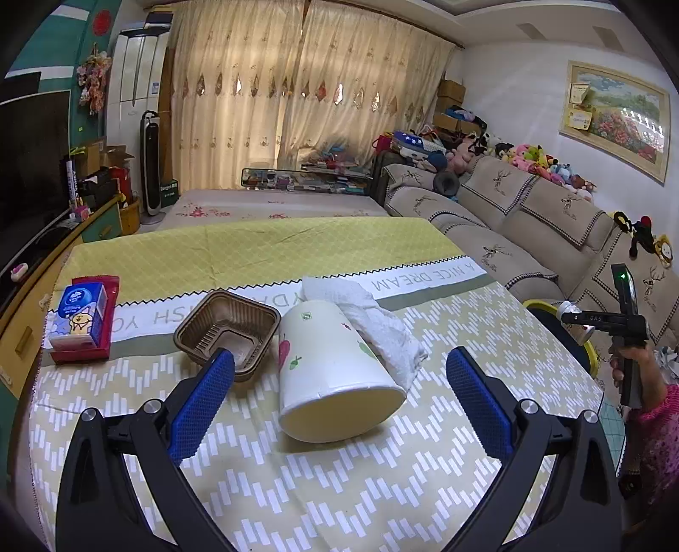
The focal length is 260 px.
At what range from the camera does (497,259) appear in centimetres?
112.9

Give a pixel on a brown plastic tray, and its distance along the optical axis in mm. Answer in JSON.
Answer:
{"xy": [229, 329], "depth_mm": 211}

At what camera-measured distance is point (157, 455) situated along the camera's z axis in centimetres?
4.2

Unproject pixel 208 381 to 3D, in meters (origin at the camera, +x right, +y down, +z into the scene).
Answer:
(-0.047, 0.037, 0.081)

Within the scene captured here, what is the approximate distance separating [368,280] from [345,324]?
0.481 feet

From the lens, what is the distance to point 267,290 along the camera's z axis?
0.878ft

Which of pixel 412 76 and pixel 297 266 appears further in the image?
pixel 412 76

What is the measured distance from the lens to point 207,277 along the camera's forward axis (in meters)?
0.261

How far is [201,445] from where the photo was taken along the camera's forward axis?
0.415ft

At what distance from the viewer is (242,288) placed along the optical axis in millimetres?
262

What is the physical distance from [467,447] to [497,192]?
2.085 metres

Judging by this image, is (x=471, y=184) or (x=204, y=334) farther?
(x=471, y=184)

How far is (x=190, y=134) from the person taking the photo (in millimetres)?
2009

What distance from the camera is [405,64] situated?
203.5 cm

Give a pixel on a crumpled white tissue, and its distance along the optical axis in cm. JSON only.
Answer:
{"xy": [373, 327], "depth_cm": 21.1}

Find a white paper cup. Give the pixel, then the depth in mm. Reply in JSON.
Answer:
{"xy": [335, 373], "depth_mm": 132}

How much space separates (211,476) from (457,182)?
96.31 inches

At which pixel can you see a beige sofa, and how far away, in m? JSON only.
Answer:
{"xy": [530, 221], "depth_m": 1.389}

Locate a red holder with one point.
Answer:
(109,316)

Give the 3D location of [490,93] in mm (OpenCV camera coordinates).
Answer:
(1568, -1898, 1802)

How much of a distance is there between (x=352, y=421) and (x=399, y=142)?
2.481m

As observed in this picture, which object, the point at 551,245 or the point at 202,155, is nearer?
the point at 551,245
